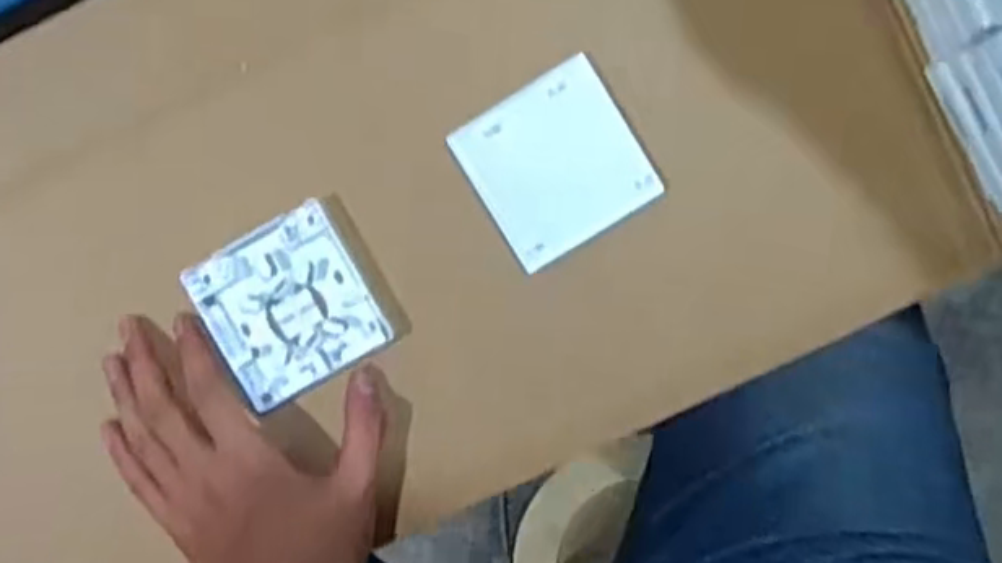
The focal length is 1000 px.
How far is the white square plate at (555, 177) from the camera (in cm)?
53.9
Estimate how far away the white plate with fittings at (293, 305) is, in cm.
54.5
